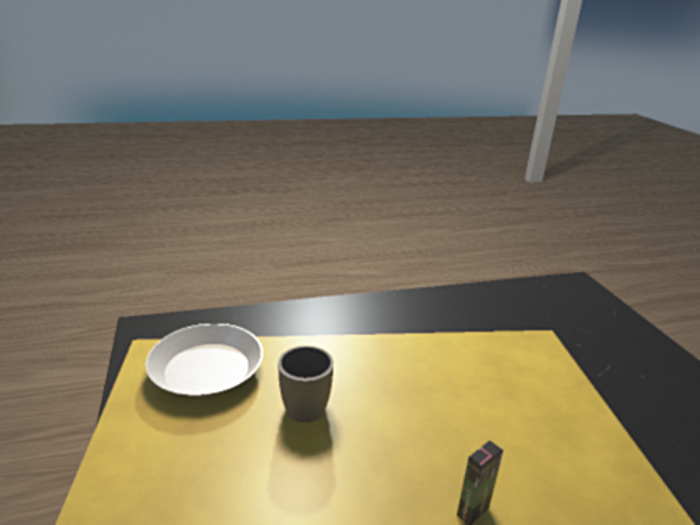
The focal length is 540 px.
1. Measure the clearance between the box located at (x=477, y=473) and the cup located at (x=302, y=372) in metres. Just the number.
0.18
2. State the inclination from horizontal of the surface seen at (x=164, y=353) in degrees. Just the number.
47
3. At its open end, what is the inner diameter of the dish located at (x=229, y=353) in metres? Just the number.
0.14
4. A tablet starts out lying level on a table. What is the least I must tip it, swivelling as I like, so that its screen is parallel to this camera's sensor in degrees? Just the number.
62
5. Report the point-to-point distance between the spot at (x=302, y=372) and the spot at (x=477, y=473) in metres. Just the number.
0.25
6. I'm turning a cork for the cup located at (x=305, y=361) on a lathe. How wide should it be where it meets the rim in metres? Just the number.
0.06
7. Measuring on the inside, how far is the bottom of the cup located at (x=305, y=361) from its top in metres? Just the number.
0.07
